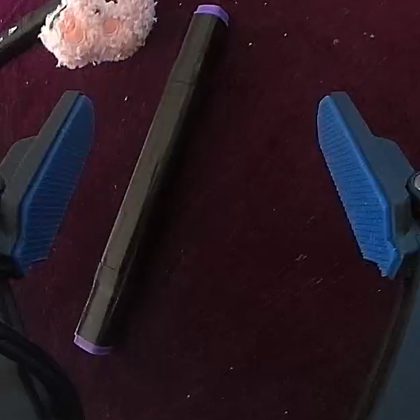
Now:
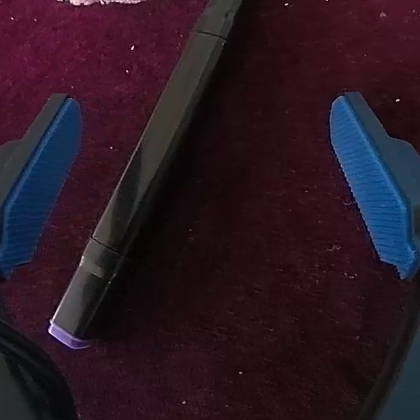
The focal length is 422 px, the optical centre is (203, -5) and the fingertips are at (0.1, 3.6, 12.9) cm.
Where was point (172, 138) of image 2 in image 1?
[159, 170]
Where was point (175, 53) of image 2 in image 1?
[156, 101]
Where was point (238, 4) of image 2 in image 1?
[204, 52]
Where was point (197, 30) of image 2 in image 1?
[171, 79]
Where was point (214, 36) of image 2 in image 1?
[186, 83]
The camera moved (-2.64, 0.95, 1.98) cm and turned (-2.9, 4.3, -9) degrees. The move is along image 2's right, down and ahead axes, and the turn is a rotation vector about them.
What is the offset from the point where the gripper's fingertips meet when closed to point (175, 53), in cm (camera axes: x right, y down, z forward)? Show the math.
In image 1: (156, 101)
Lens distortion: small
Corrected for the turn = (156, 101) rotated by (2.9, -4.3, 9) degrees = (110, 69)
Shift in x = 110 - 175 = -65 px
Pixels from centre = 110 - 203 = -93 px
Depth = (focal length * move right - pixels from centre * move ahead) / shift = (422 * (-2.64) - (-93) * 1.98) / (-65) = (-1114.08 - (-184.14)) / (-65) = -929.94 / (-65) = 14.3 cm
Right of the camera = (x - centre x) * depth / focal length = (175 - 203) * 14.3 / 422 = -0.9 cm
Down from the camera = (y - centre y) * depth / focal length = (53 - (-5)) * 14.3 / 422 = 2.0 cm
Offset = (right, down, depth) - fingertips = (-0.9, 2.0, 14.3) - (0.1, 3.6, 12.9) = (-1.0, -1.6, 1.4) cm
Would the fingertips close on that exact spot? no
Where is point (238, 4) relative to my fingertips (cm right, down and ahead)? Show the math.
In image 1: (204, 52)
Lens distortion: small
Corrected for the turn = (204, 52) rotated by (2.9, -4.3, 9) degrees = (165, 28)
Shift in x = 165 - 238 = -73 px
Pixels from centre = 165 - 203 = -38 px
Depth = (focal length * move right - pixels from centre * move ahead) / shift = (422 * (-2.64) - (-38) * 1.98) / (-73) = (-1114.08 - (-75.24)) / (-73) = -1038.84 / (-73) = 14.2 cm
Right of the camera = (x - centre x) * depth / focal length = (238 - 203) * 14.2 / 422 = 1.2 cm
Down from the camera = (y - centre y) * depth / focal length = (4 - (-5)) * 14.2 / 422 = 0.3 cm
Offset = (right, down, depth) - fingertips = (1.2, 0.3, 14.2) - (0.1, 3.6, 12.9) = (1.1, -3.3, 1.3) cm
Would the fingertips close on that exact spot? no
